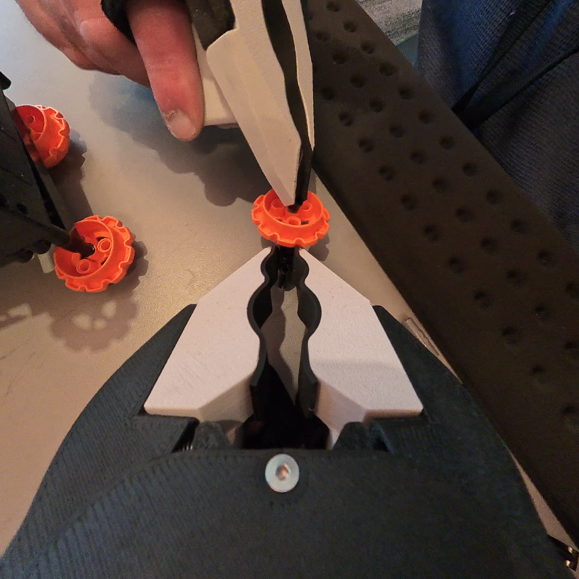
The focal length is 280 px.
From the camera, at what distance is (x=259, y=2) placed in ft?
0.307

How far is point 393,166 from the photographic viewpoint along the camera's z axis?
16.0 cm

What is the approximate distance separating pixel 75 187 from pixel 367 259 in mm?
176

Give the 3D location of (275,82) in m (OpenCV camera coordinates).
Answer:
(-0.005, -0.077, 0.101)

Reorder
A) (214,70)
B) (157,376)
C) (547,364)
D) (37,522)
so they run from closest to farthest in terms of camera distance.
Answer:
(37,522), (157,376), (214,70), (547,364)

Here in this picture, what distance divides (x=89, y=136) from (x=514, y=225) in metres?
0.257

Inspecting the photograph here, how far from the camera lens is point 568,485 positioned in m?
0.131

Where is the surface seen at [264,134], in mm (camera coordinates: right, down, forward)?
(-10, -61, 106)

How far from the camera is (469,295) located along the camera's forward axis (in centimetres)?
14.6

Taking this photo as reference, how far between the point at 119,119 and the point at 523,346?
0.868 ft

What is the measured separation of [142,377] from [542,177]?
25.7 centimetres

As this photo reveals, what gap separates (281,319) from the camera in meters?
0.151

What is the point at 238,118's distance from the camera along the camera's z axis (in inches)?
4.11

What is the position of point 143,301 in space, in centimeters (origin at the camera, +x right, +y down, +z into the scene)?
(-7.7, 0.6, 14.5)

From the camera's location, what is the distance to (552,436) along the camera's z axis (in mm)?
133

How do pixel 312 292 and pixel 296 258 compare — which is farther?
pixel 296 258

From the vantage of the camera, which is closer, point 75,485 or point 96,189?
point 75,485

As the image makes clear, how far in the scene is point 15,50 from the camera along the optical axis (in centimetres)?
17.5

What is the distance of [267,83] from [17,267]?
0.155 metres

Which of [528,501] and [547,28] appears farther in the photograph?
[547,28]

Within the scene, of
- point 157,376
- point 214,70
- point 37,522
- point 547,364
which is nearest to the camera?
point 37,522

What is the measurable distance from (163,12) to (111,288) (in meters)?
0.120

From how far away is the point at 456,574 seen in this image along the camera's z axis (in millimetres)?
41
